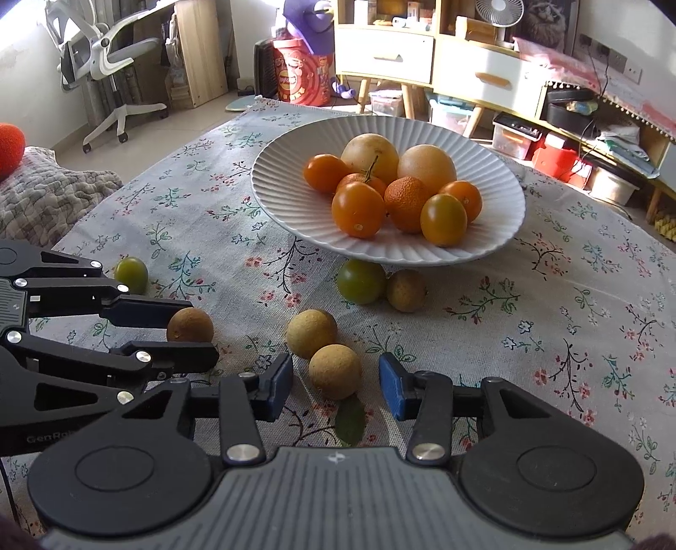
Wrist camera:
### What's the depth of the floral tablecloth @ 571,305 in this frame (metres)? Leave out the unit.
0.14

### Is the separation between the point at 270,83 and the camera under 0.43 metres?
no

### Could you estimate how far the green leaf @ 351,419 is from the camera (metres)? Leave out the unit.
0.11

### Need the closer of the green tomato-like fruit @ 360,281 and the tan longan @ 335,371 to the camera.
tan longan

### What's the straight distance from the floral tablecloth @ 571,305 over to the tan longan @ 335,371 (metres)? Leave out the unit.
0.14

